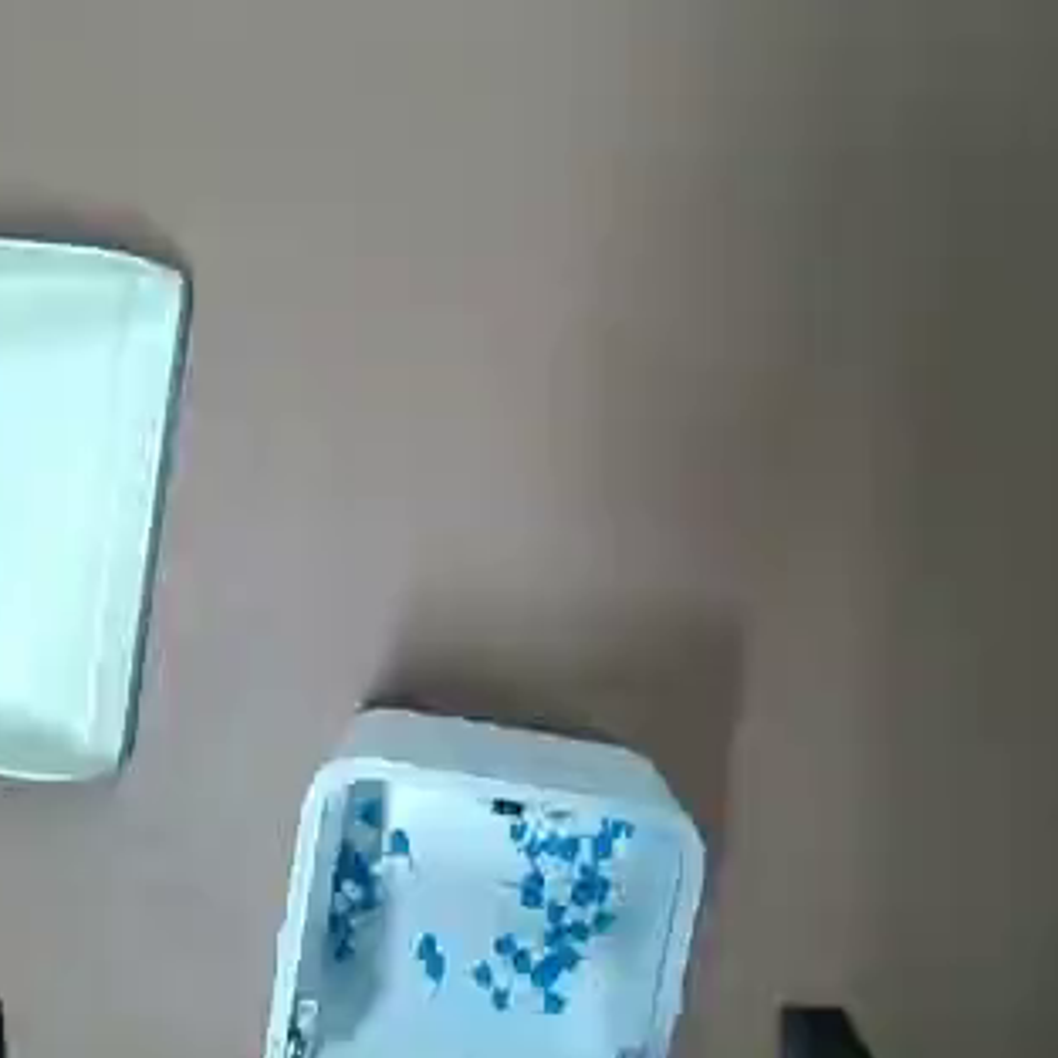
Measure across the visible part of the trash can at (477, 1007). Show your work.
True size ~ 14.9 cm
Endpoints: (275, 978), (673, 1035)
Size in pixels = sqrt((673 - 275)**2 + (1035 - 978)**2) = 402 px
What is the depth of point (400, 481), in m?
0.582
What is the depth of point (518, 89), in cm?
56.1
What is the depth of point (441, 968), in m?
0.605
